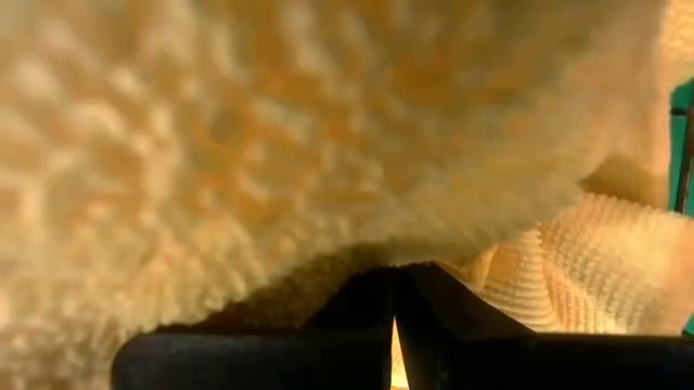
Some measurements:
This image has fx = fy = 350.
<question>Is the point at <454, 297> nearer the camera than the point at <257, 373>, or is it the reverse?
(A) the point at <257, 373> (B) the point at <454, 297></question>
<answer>(A) the point at <257, 373></answer>
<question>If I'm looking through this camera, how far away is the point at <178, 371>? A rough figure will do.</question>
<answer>0.04 m.</answer>
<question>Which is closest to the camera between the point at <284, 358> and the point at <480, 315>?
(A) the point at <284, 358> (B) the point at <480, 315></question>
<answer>(A) the point at <284, 358></answer>
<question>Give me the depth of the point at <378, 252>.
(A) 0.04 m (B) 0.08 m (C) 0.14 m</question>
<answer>(B) 0.08 m</answer>
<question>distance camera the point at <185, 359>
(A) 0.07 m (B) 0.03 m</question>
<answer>(B) 0.03 m</answer>
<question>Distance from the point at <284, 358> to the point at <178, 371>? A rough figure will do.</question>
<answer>0.01 m.</answer>
